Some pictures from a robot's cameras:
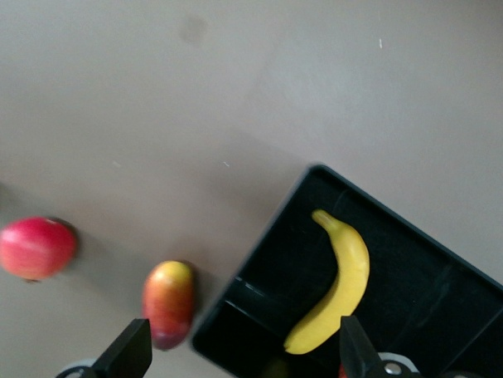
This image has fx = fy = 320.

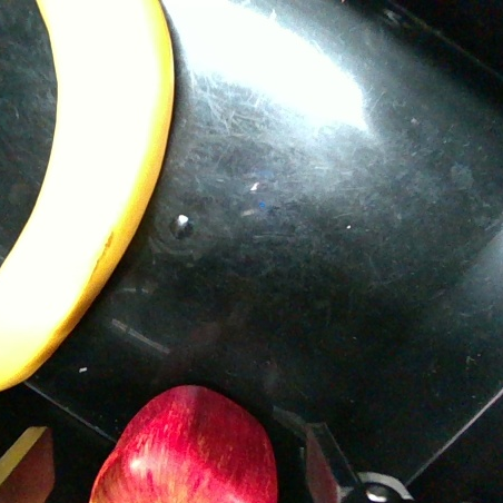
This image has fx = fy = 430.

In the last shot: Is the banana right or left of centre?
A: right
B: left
B
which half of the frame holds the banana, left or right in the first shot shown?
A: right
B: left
A
